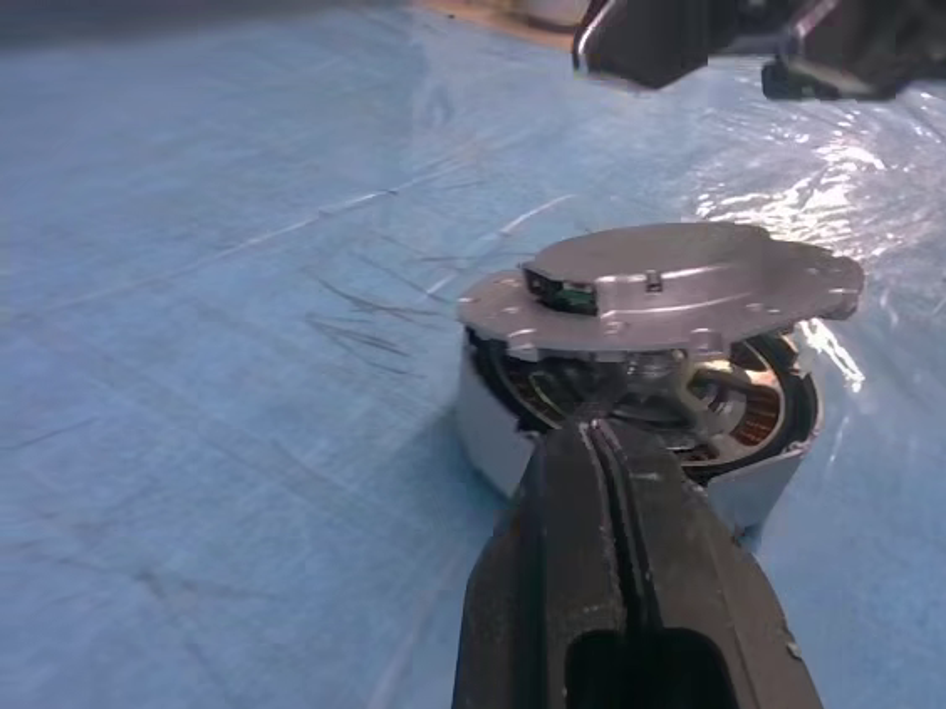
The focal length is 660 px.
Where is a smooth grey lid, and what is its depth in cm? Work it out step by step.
Location: (688, 282)
Opposite edges: (472, 288), (862, 288)
Size in the image = 862 − 472 = 390 px
True size ≈ 9.3 cm
Distance = focal length × true size / size in the image = 660 × 9.3 / 390 = 15.7 cm
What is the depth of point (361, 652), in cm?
13.7
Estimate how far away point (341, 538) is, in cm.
15.8
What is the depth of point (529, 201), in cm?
32.4
